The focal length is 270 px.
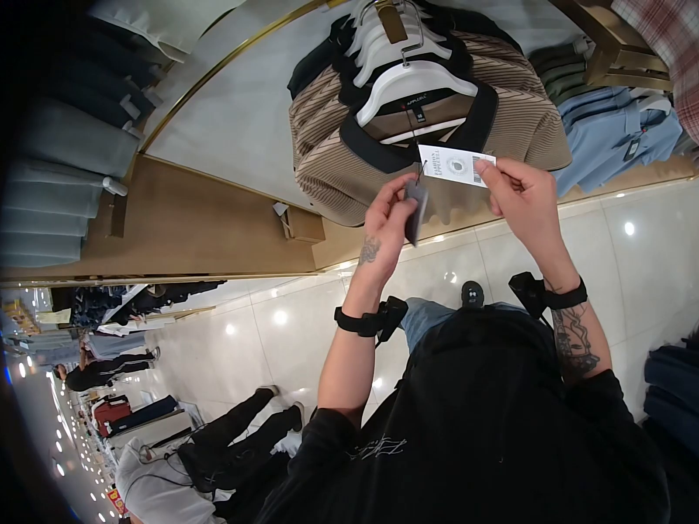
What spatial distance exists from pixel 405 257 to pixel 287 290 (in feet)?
2.693

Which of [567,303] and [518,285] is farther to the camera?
[518,285]

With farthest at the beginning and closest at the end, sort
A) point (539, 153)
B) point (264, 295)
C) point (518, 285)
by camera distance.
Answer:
point (264, 295)
point (539, 153)
point (518, 285)

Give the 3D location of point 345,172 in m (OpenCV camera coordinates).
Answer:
(-0.012, -0.156, 0.453)

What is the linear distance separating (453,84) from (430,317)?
1.847 ft

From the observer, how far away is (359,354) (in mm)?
361

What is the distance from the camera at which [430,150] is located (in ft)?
0.983

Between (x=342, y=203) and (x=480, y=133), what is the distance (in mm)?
326

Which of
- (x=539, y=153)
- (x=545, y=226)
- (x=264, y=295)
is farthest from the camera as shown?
(x=264, y=295)

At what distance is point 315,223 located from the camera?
1519 millimetres

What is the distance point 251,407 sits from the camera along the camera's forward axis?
164.2 centimetres

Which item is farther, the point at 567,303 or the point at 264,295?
the point at 264,295

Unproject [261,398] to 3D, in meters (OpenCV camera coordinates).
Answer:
(-0.711, 0.999, 1.768)

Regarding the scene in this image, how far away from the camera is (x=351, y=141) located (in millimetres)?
335

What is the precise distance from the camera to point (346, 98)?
350 mm

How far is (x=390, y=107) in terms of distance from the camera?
0.325 m

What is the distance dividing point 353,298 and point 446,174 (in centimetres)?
20.2

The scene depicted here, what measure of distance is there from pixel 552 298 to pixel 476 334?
0.569 feet

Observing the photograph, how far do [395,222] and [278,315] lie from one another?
1.678 meters

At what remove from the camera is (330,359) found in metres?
0.368

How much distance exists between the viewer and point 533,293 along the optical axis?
0.277m

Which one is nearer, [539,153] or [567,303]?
[567,303]

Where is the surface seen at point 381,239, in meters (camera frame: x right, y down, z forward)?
(0.039, -0.027, 0.326)
